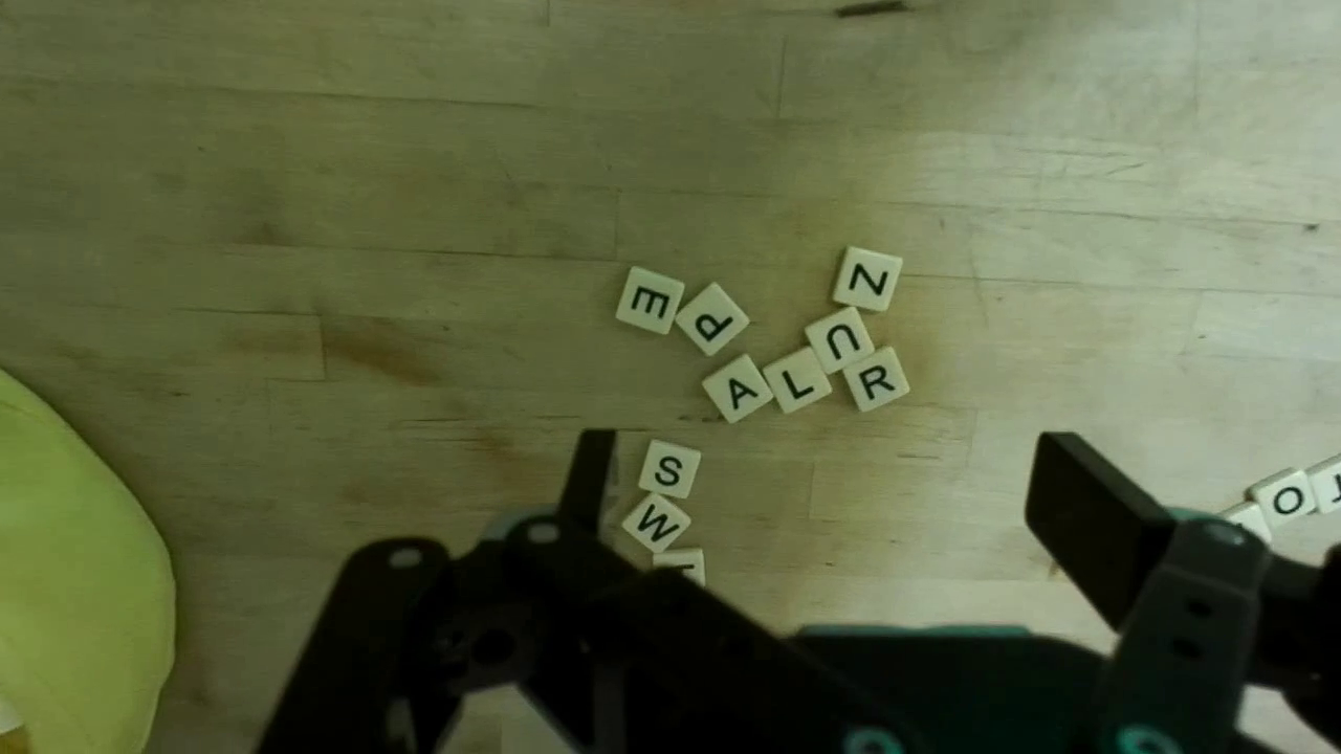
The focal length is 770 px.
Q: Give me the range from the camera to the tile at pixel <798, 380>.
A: Its depth is about 26.4 cm.
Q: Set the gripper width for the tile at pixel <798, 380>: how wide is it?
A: My estimate is 1.9 cm.
